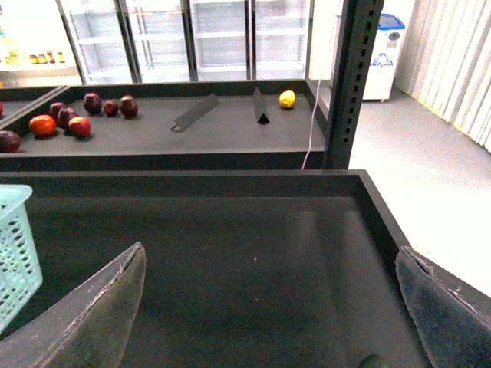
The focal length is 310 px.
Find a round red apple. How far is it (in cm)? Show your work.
Position in the image: (79, 124)
Edges: (69, 126), (90, 126)
Apparent size = 90 − 69 = 21 px
True size ≈ 7.4 cm
Depth = focal length × true size / apparent size = 310 × 7.4 / 21 = 109.2 cm
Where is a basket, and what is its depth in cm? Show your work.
Position in the image: (21, 279)
Edges: (21, 185), (21, 308)
Apparent size = 308 − 185 = 123 px
True size ≈ 20.8 cm
Depth = focal length × true size / apparent size = 310 × 20.8 / 123 = 52.4 cm
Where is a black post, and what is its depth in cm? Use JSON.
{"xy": [360, 17], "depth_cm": 59.2}
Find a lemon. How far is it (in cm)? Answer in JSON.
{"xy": [287, 97], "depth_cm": 132.1}
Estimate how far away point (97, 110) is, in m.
1.348
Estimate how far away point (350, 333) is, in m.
0.493
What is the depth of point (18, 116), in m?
1.176
